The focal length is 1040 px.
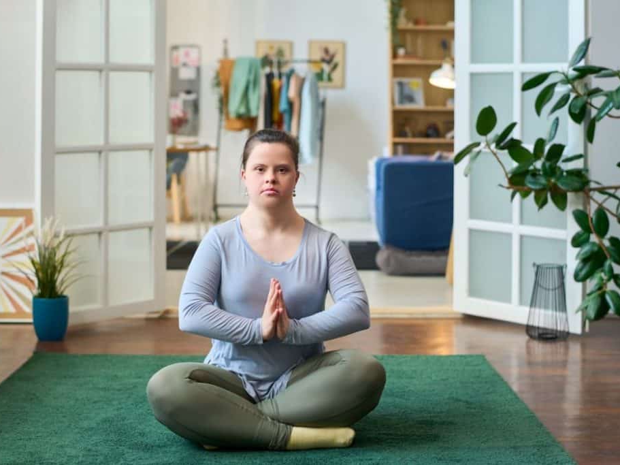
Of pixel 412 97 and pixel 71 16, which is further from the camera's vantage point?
pixel 412 97

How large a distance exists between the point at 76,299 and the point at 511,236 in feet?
7.07

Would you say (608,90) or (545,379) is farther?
(608,90)

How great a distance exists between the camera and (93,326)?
5131 mm

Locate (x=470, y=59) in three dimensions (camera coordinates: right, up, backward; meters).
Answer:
(0.81, 0.87, -5.25)

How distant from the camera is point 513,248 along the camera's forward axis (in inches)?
203

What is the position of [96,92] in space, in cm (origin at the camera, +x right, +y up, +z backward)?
(-104, 68, -508)

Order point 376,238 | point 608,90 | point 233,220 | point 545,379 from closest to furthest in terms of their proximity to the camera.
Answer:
1. point 233,220
2. point 545,379
3. point 608,90
4. point 376,238

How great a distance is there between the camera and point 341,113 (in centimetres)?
1059

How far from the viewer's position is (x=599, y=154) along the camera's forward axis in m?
5.32

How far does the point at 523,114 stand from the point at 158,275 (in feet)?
6.51

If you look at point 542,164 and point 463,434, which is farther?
point 542,164

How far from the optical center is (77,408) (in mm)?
3546

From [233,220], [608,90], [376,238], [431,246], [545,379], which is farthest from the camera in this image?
[376,238]

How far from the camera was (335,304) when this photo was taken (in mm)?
3044

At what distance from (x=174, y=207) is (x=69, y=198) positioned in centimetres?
483

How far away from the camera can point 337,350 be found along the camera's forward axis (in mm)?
3115

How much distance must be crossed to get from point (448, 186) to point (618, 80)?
79.0 inches

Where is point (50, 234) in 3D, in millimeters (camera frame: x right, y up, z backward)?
(-1175, -9, -4715)

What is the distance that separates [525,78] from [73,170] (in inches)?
87.6

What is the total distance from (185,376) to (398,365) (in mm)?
1456

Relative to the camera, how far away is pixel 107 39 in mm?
5058

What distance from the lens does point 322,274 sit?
3.13 meters
